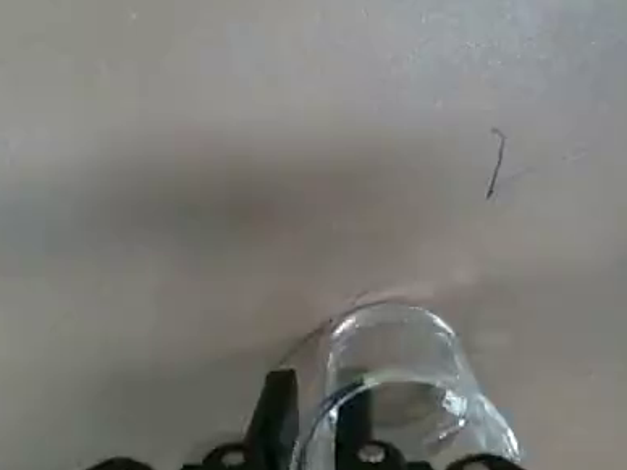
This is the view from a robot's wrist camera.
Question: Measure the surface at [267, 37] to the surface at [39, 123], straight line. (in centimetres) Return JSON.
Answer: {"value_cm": 7.2}

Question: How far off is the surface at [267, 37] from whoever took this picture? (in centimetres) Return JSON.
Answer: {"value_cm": 17.8}

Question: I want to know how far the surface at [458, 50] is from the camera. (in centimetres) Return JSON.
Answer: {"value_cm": 17.5}

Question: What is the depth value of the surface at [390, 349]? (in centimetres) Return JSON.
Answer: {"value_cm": 19.3}

